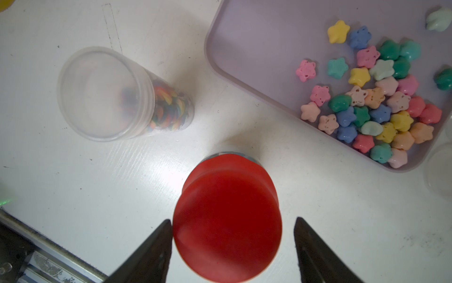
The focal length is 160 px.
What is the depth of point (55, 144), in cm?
22.8
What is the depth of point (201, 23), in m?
0.207
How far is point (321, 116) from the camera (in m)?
0.204
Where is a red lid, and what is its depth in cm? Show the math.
Location: (228, 224)
Edge pixels: (173, 229), (278, 209)
Span in pixels = √((278 − 173)² + (229 − 209)²) = 107 px
True span ≈ 6.3 cm
Distance from the camera = focal length × true span / span in pixels = 160 × 6.3 / 107 = 9.4 cm
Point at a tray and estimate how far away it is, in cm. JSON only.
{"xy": [262, 34], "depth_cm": 20.4}
